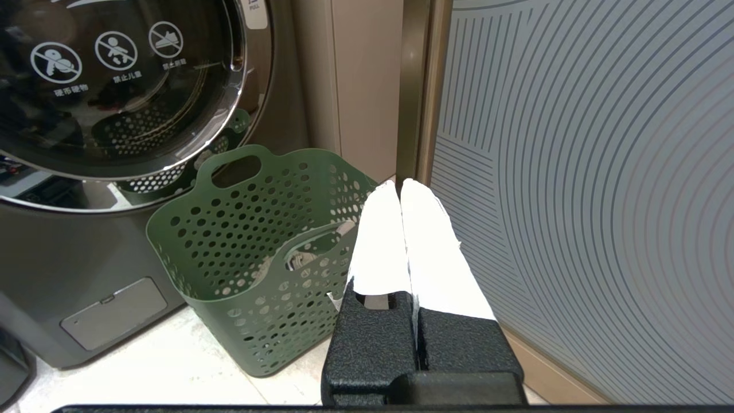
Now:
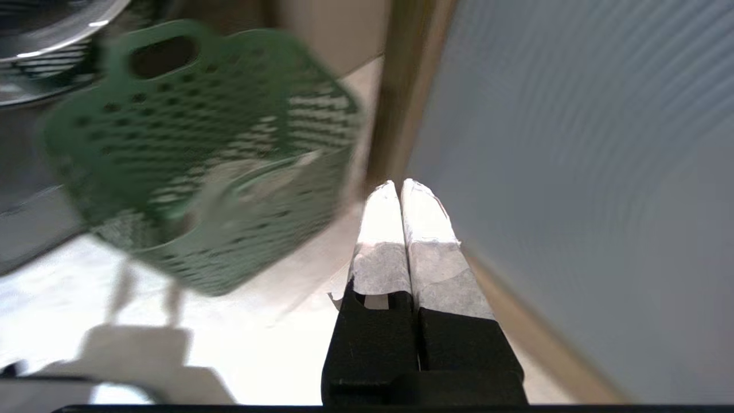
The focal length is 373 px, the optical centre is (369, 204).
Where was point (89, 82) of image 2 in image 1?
[182, 193]
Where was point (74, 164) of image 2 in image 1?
[164, 252]
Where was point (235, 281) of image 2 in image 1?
[283, 362]
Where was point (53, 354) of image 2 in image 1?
out of view
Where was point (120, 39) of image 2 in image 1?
[207, 160]
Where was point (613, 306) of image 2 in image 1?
[636, 340]
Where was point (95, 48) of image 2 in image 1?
[189, 169]
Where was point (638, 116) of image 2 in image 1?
[587, 158]
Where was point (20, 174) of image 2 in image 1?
[120, 267]
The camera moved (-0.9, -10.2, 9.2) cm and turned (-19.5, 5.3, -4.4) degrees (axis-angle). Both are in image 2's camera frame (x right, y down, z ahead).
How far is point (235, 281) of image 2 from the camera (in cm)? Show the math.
In image 1: (283, 362)
Lens distortion: small
Corrected for the turn = (283, 362) rotated by (19.5, -5.3, 4.4) degrees = (247, 221)
Disparity in y = 221 − 281 = -60 px
Pixels from centre = 221 − 204 = 17 px
Depth = (focal length × move down − pixels from centre × move ahead) / disparity = (373 × (-10.2) − 17 × 9.2) / (-60) = (-3804.6 − 156.4) / (-60) = -3961 / (-60) = 66.0 cm
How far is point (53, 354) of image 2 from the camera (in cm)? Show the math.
In image 1: out of view, so can't triangulate
Depth by eye ≈ 60.8 cm
